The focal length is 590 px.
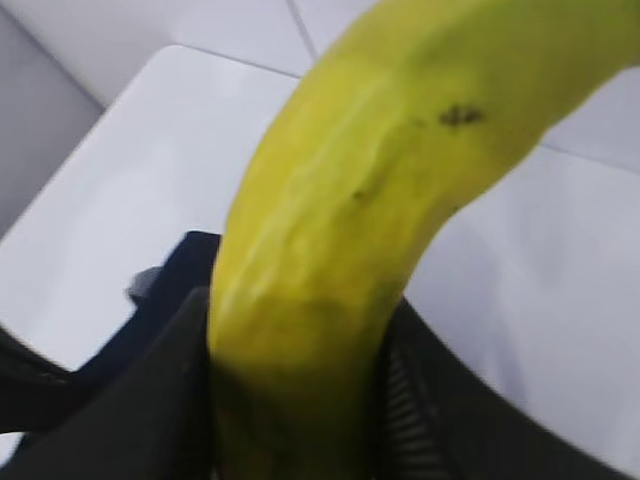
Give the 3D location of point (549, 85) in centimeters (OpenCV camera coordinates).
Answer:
(3.4, -2.3, 8.8)

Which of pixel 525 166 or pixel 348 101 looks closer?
pixel 348 101

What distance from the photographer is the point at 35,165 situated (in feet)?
3.715

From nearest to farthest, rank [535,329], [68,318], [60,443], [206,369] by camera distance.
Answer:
[60,443] → [206,369] → [535,329] → [68,318]

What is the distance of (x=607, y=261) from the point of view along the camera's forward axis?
46.3 centimetres

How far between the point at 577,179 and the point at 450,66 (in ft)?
1.514

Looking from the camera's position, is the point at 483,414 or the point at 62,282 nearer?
the point at 483,414

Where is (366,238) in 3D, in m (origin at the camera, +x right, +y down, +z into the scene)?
(0.007, 0.000, 0.089)

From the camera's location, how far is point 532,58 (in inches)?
3.37

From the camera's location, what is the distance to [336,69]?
0.295 feet

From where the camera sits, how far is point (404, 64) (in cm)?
8.4

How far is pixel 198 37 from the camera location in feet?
2.287

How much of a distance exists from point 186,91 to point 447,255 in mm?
382

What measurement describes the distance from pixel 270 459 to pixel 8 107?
1144 millimetres

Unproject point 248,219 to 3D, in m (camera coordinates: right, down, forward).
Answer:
(-0.011, -0.003, 0.094)

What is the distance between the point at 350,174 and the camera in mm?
86

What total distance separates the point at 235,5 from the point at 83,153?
0.265 m

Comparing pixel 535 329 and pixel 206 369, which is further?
pixel 535 329

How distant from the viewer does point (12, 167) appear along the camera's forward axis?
1.090 m

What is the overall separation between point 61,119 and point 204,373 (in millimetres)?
1206

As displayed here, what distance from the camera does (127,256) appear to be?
606mm

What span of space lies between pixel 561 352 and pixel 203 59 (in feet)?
1.697

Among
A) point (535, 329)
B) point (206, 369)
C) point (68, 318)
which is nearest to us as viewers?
point (206, 369)
